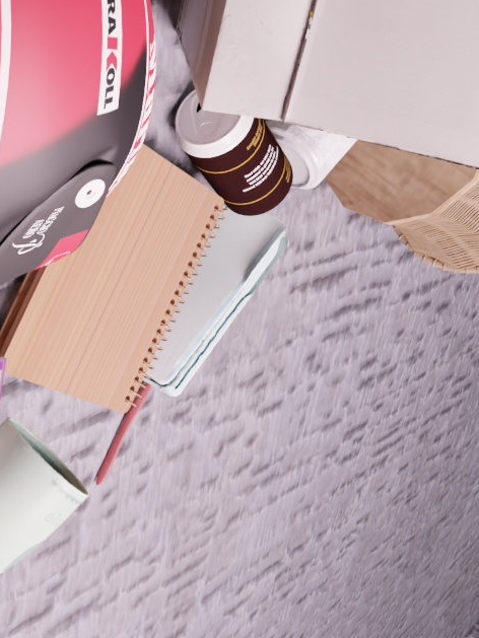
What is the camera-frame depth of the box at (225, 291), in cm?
88.4
